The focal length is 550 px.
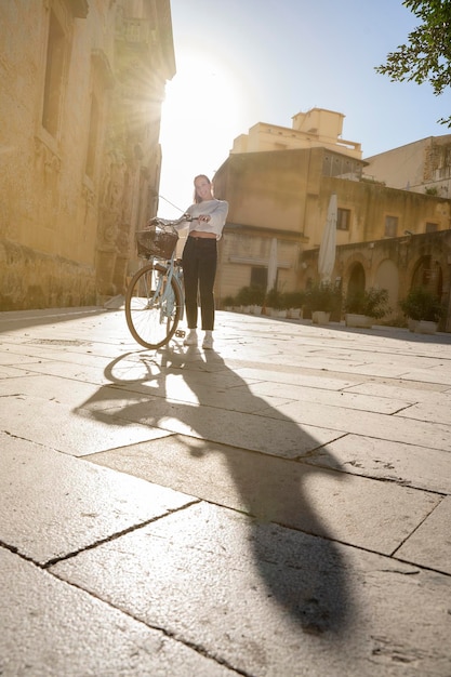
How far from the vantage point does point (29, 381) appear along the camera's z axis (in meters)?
2.89

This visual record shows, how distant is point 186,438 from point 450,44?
10.3 meters

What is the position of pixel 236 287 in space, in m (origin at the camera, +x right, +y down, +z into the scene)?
(0.60, -2.84, 30.30)

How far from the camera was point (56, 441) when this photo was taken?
6.02ft

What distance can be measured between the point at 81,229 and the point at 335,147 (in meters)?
48.0

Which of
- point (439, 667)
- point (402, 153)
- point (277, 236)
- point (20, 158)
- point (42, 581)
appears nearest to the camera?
point (439, 667)

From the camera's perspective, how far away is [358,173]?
36625mm

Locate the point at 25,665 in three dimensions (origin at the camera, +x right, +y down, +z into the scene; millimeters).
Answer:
(-277, 453, 758)

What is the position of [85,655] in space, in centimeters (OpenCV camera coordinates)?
(-20, 45, 78)

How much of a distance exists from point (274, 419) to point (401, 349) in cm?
550

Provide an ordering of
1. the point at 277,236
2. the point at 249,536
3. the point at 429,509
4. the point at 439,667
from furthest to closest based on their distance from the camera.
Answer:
the point at 277,236 → the point at 429,509 → the point at 249,536 → the point at 439,667

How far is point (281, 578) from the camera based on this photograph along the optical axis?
1.03m

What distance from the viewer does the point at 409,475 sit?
172 cm

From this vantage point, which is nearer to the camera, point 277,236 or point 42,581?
point 42,581

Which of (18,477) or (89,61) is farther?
(89,61)

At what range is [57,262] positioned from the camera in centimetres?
935

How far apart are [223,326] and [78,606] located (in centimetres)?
970

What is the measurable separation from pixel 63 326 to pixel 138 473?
542 centimetres

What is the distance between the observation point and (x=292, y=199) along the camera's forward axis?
104 ft

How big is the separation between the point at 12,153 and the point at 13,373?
16.7 ft

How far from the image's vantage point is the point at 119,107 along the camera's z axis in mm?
16484

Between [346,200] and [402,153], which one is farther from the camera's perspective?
[402,153]

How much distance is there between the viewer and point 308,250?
30.3 metres
